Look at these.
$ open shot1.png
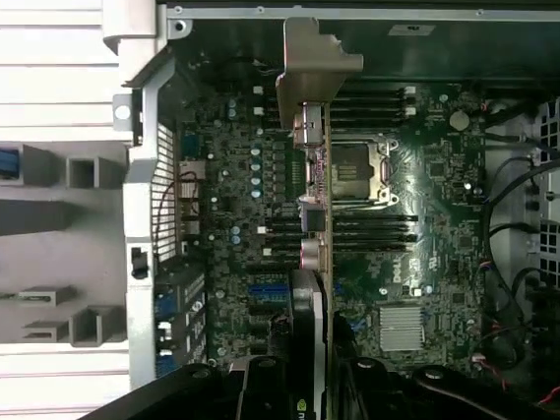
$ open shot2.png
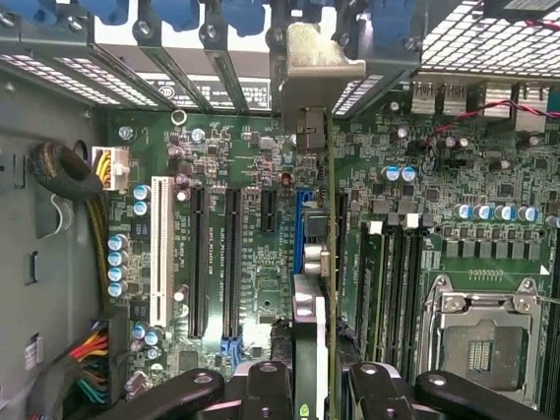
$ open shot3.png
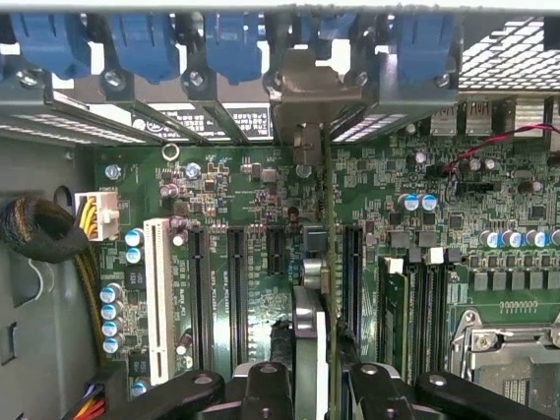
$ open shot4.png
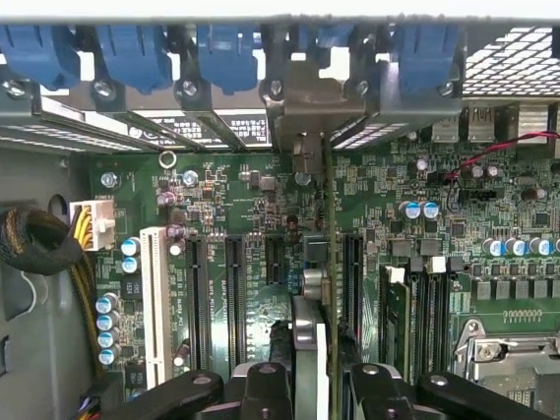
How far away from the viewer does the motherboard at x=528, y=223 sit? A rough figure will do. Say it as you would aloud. two hundred five millimetres
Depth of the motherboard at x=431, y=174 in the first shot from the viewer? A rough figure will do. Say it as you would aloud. three hundred ninety-two millimetres
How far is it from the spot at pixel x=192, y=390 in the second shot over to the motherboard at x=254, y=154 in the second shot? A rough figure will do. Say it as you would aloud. one hundred sixty millimetres
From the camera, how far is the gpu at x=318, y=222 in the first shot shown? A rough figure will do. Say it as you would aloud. one hundred forty-seven millimetres
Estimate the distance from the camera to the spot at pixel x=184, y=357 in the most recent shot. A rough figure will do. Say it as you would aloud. two hundred four millimetres
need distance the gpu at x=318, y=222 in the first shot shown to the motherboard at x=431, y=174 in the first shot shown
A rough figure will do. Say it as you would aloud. two hundred eighty-six millimetres
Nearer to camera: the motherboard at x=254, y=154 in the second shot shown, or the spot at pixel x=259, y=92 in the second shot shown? the spot at pixel x=259, y=92 in the second shot shown
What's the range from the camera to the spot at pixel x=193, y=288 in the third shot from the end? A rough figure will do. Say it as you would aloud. two hundred thirty-five millimetres
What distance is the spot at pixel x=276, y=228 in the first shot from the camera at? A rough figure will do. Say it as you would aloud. three hundred eighty-nine millimetres
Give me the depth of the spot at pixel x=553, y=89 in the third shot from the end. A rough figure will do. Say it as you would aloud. two hundred six millimetres
